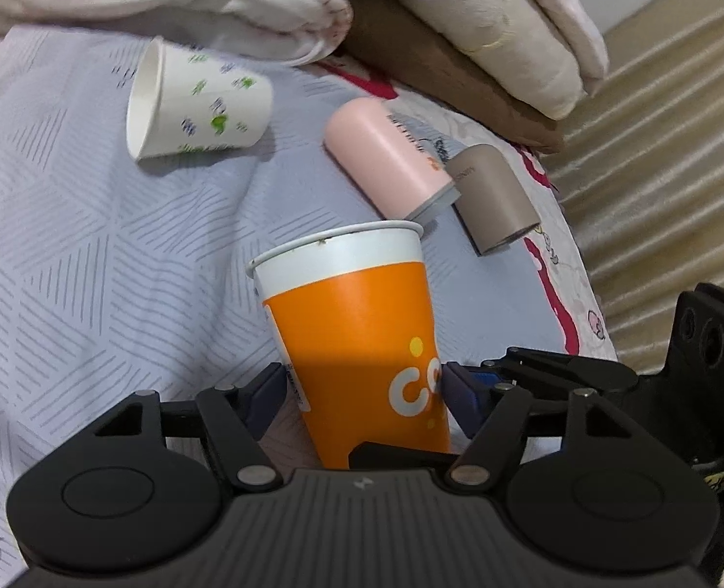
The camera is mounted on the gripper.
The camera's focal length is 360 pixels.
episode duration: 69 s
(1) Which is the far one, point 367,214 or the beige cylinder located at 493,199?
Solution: The beige cylinder located at 493,199 is the more distant one.
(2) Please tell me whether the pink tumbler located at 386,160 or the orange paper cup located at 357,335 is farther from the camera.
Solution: It's the pink tumbler.
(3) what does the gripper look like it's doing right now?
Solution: gripping a cup
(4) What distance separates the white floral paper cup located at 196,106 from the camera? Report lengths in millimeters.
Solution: The depth is 164 millimetres.
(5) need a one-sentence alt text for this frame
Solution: A black gripper closes around a cup on a patterned fabric surface, with other cups lying nearby.
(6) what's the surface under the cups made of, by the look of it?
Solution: fabric
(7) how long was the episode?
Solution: 69 s
